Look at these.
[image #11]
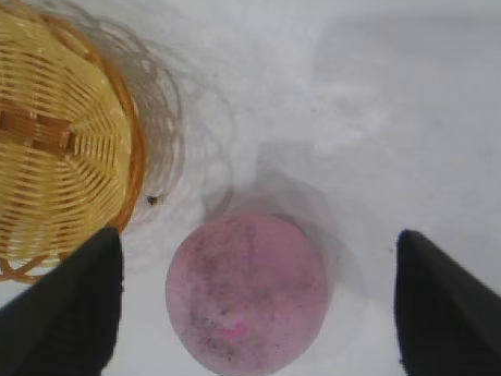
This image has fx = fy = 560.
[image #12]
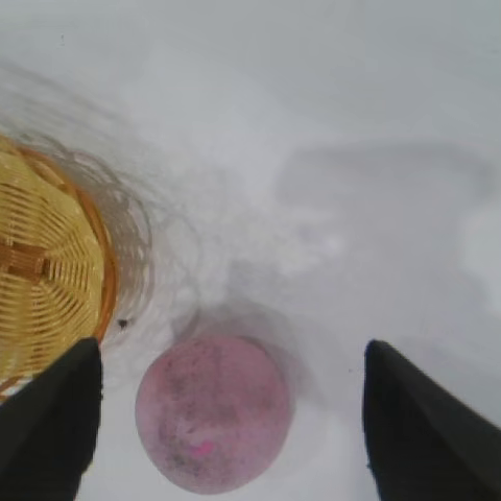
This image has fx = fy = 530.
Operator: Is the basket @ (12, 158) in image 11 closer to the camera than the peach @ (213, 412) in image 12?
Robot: No
